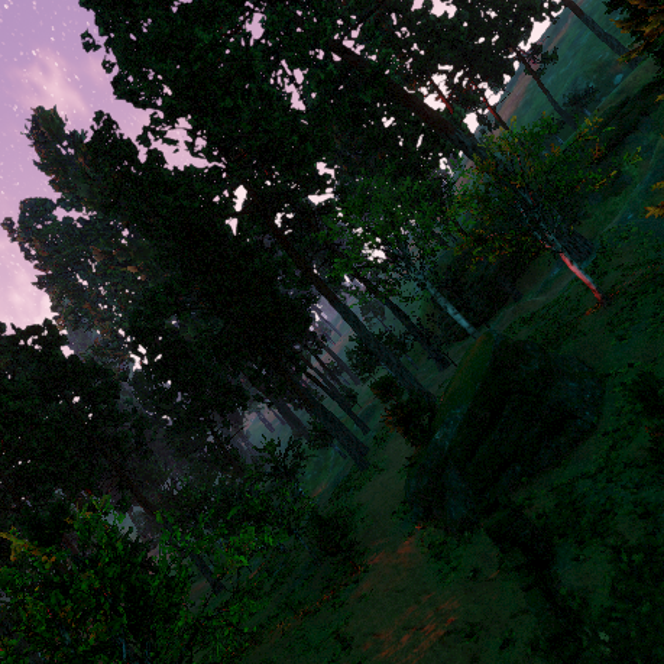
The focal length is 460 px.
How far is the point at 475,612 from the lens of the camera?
14741 mm

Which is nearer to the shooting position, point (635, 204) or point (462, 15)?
point (635, 204)

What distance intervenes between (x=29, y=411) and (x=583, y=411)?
3663 centimetres

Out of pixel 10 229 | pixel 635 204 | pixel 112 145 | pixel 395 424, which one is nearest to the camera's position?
pixel 395 424

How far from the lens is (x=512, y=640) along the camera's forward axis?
42.0 ft

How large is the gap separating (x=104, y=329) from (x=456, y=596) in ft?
212

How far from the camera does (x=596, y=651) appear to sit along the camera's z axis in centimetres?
1043

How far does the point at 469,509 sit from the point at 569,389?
644 cm

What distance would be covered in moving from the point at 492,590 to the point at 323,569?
39.8 feet

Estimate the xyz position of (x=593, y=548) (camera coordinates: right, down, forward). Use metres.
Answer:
(7.39, 6.24, 13.42)

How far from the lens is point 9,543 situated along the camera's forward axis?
4124 cm

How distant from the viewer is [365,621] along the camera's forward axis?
18056mm

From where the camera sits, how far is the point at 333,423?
38.2m

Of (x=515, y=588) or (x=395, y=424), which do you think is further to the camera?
(x=395, y=424)

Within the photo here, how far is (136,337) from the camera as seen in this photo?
42550 millimetres

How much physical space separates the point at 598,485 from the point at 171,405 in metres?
57.7

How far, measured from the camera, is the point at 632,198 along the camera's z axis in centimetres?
3622

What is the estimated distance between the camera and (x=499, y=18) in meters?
53.9

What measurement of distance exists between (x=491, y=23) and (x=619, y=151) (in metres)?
22.4

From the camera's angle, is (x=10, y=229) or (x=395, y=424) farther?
(x=10, y=229)

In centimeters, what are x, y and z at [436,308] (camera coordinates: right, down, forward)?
(1179, -244, 5497)

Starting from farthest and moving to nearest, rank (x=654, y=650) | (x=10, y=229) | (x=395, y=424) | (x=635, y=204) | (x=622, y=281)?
1. (x=10, y=229)
2. (x=635, y=204)
3. (x=622, y=281)
4. (x=395, y=424)
5. (x=654, y=650)

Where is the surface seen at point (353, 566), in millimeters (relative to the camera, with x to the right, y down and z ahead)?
(1027, 12080, 23161)
